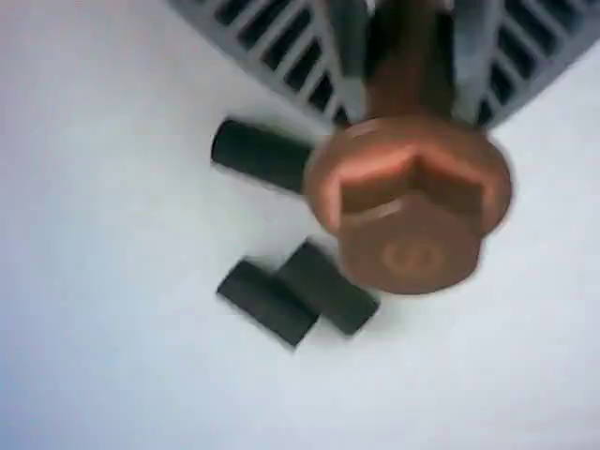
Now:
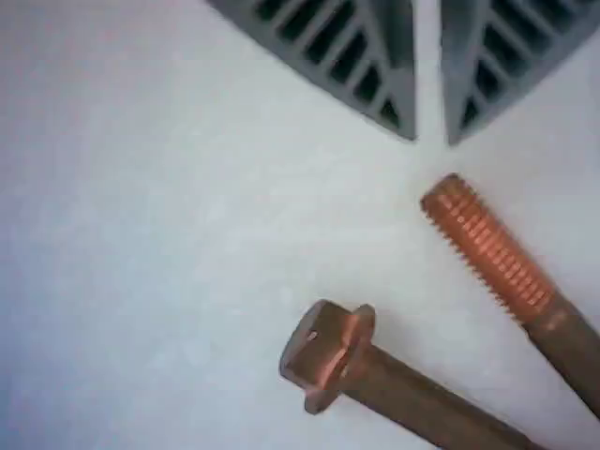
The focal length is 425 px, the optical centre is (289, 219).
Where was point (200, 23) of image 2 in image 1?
[56, 199]
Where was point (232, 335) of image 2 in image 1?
[82, 416]
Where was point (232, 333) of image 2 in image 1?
[83, 415]
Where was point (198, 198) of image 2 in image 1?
[56, 323]
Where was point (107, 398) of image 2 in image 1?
out of view
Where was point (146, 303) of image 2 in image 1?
[19, 402]
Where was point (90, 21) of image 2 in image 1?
out of view
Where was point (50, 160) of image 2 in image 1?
out of view
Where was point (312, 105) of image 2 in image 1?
[139, 250]
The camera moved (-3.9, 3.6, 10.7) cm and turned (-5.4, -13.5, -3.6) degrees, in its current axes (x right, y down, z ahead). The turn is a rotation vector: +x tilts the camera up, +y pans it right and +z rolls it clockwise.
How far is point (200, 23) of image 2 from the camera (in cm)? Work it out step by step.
Match in image 1: (56, 199)
Lens distortion: small
With the camera's turn undone = (56, 199) rotated by (5.4, 13.5, 3.6) degrees = (174, 152)
Shift in y = 152 - 23 = 129 px
Pixels from centre = 152 - 219 = -67 px
Depth = (focal length * move down - pixels from centre * move ahead) / shift = (425 * 3.6 - (-67) * 10.7) / 129 = (1530 - (-716.9)) / 129 = 2246.9 / 129 = 17.4 cm
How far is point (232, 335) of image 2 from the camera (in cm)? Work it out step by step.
Match in image 1: (82, 416)
Lens distortion: small
With the camera's turn undone = (82, 416) rotated by (5.4, 13.5, 3.6) degrees = (191, 347)
Shift in x = 191 - 232 = -41 px
Pixels from centre = 191 - 289 = -98 px
Depth = (focal length * move right - pixels from centre * move ahead) / shift = (425 * (-3.9) - (-98) * 10.7) / (-41) = (-1657.5 - (-1048.6)) / (-41) = -608.9 / (-41) = 14.9 cm
